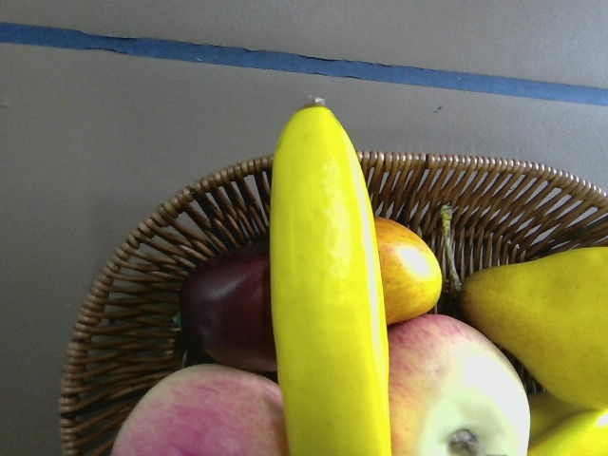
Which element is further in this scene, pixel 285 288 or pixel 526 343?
pixel 526 343

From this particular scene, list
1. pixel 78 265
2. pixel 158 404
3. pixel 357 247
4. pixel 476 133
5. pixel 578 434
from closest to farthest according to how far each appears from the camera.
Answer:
pixel 357 247, pixel 158 404, pixel 578 434, pixel 78 265, pixel 476 133

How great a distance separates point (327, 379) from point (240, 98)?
0.518 ft

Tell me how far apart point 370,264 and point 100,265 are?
0.15 metres

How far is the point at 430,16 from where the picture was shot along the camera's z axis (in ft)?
0.82

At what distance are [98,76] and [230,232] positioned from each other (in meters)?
0.11

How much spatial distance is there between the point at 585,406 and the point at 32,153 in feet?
0.98

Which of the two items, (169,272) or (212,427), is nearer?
(212,427)

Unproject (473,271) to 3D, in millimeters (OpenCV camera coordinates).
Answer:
(93, 25, 242)

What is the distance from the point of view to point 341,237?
0.15 meters

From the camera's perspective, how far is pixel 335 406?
0.14 meters

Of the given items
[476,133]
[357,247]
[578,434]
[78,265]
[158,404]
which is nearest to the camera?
[357,247]

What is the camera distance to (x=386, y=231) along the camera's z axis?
195 millimetres

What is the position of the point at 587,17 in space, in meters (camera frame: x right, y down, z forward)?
(0.170, -0.126, 0.263)

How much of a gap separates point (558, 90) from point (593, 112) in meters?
0.03

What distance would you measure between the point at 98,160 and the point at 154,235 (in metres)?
0.07

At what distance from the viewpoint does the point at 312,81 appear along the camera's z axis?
24.2 cm

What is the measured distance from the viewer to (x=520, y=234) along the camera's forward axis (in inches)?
9.61

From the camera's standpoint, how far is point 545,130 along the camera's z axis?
261mm

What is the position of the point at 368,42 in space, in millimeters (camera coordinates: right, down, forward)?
(35, -103, 246)

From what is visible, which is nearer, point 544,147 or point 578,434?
point 578,434

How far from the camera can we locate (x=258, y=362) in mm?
186

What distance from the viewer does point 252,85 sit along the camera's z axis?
238 millimetres
